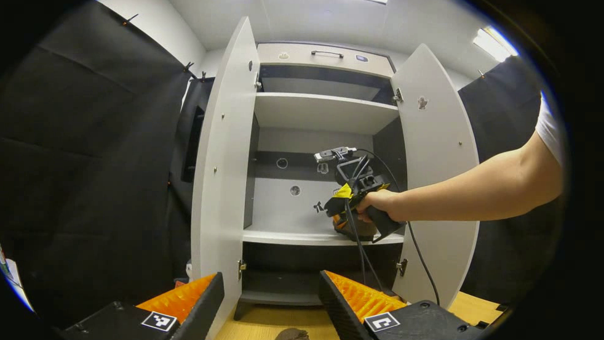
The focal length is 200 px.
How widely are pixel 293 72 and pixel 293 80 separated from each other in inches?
1.85

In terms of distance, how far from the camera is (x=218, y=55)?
4.962ft

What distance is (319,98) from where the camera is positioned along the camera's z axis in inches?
21.00

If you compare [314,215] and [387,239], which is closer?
[387,239]

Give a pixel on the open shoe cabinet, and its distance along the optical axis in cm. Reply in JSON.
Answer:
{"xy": [323, 112], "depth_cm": 61.5}

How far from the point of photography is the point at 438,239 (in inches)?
13.00

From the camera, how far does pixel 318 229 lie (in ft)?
2.323

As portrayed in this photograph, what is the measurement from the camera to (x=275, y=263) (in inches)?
24.40

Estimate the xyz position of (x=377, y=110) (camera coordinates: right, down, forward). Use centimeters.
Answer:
(24.0, -21.5, 56.5)

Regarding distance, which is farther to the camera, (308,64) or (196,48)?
(196,48)

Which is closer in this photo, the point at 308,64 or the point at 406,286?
the point at 406,286

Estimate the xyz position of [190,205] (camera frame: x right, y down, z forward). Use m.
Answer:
(-0.488, 0.170, 0.754)

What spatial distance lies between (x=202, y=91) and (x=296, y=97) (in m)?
0.756

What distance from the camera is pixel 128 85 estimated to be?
47.7 centimetres

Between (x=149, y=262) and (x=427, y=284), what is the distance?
3.168 ft

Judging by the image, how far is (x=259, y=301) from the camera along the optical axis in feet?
1.174

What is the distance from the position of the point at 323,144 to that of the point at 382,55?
48.5cm

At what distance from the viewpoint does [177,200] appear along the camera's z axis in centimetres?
73.9
